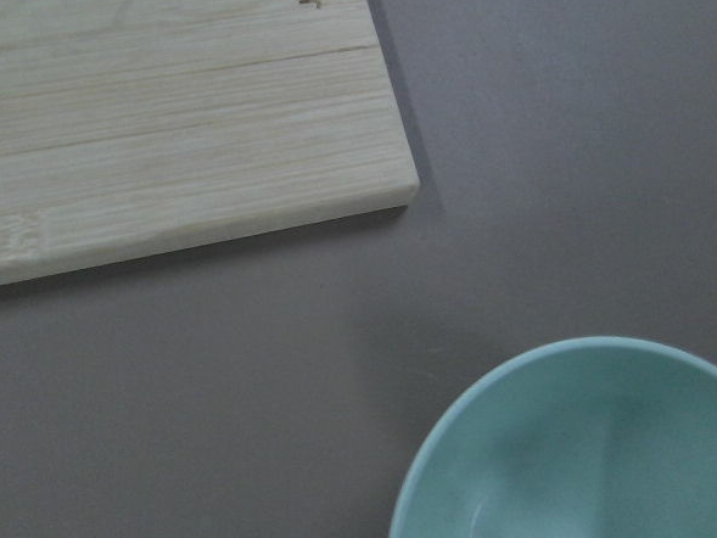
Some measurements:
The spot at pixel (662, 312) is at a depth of 23.7 centimeters.
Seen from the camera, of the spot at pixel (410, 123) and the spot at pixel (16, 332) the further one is the spot at pixel (410, 123).
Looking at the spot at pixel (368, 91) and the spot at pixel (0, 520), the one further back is the spot at pixel (368, 91).
